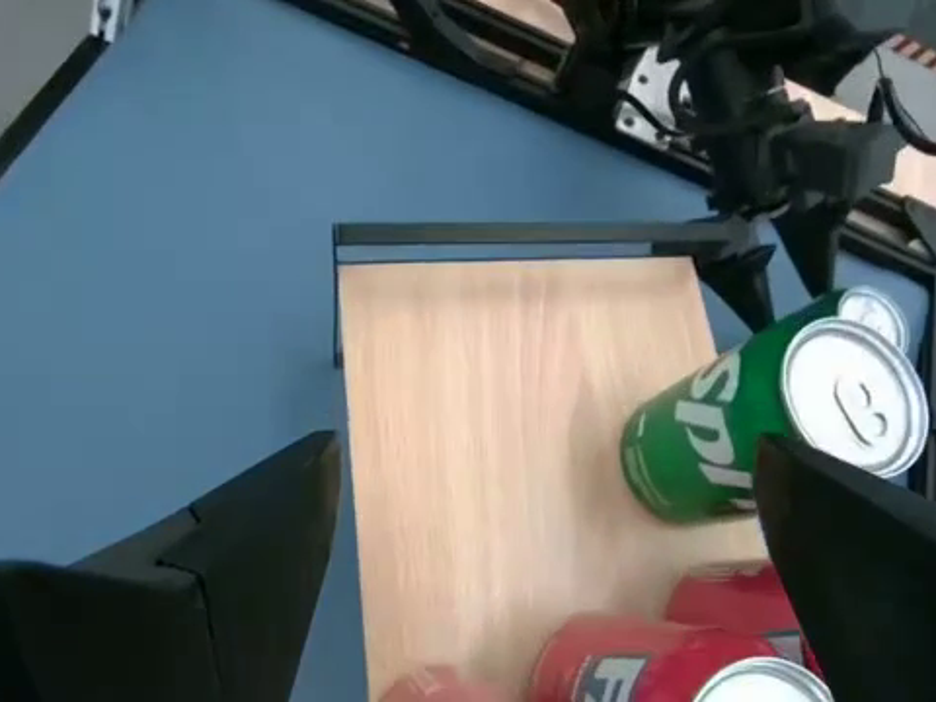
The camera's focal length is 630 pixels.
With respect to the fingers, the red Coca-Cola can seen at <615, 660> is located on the right.
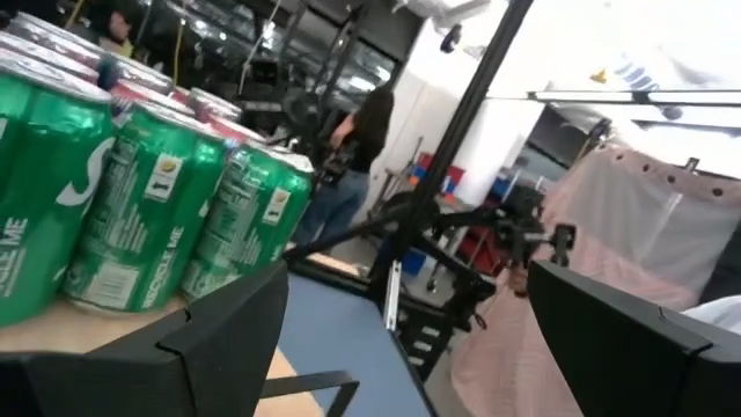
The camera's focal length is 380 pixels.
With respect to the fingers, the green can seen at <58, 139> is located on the left.
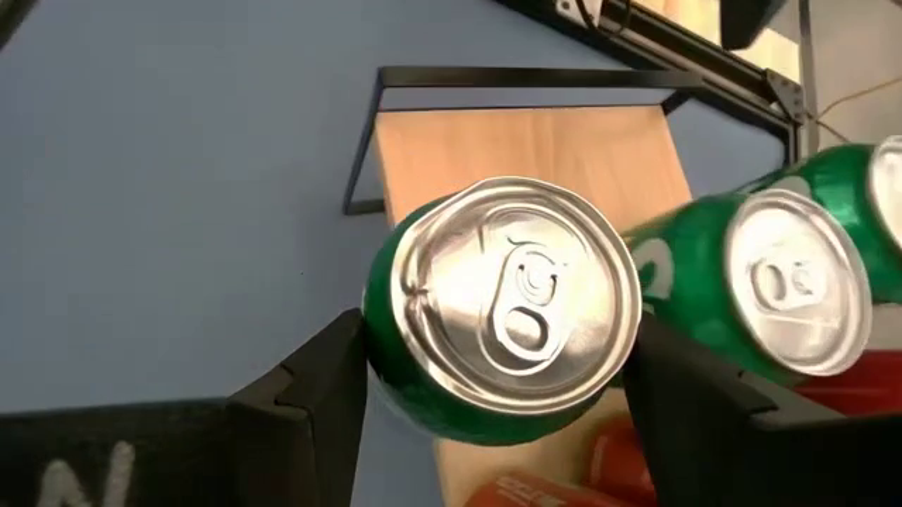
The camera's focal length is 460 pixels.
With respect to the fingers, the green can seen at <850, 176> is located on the right.
